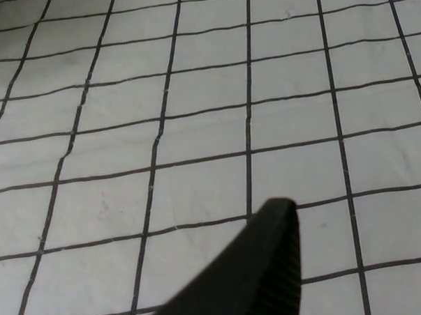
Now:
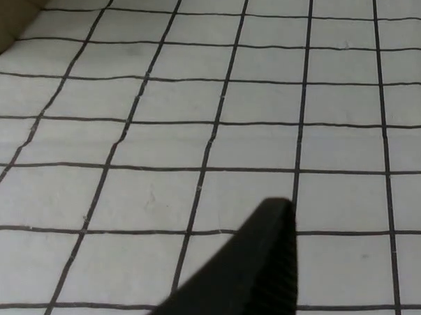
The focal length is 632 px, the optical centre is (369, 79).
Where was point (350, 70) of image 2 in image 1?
[294, 39]
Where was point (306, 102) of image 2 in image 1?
[252, 81]
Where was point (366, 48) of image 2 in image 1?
[308, 14]
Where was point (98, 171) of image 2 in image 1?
[47, 189]
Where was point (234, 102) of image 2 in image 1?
[178, 93]
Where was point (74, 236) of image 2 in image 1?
[31, 259]
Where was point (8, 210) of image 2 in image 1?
out of view
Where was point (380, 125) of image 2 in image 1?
[329, 90]
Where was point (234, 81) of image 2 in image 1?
[177, 72]
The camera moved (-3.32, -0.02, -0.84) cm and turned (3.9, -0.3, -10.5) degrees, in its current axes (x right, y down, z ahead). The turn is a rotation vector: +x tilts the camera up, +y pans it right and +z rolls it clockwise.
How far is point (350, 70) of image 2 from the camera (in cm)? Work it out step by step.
In image 1: (294, 39)
Lens distortion: small
With the camera's turn undone = (294, 39) rotated by (-3.9, 0.3, 10.5) degrees = (302, 69)
Shift in x = 302 - 350 = -48 px
Pixels from centre = 302 - 369 = -67 px
Depth = (focal length × move right - pixels from centre × move ahead) / shift = (632 × (-3.32) - (-67) × (-0.84)) / (-48) = (-2098.24 - 56.28) / (-48) = -2154.52 / (-48) = 44.9 cm
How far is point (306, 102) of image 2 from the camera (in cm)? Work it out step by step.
In image 1: (252, 81)
Lens distortion: small
With the camera's turn undone = (252, 81) rotated by (-3.9, 0.3, 10.5) degrees = (253, 103)
Shift in x = 253 - 306 = -53 px
Pixels from centre = 253 - 369 = -116 px
Depth = (focal length × move right - pixels from centre × move ahead) / shift = (632 × (-3.32) - (-116) × (-0.84)) / (-53) = (-2098.24 - 97.44) / (-53) = -2195.68 / (-53) = 41.4 cm
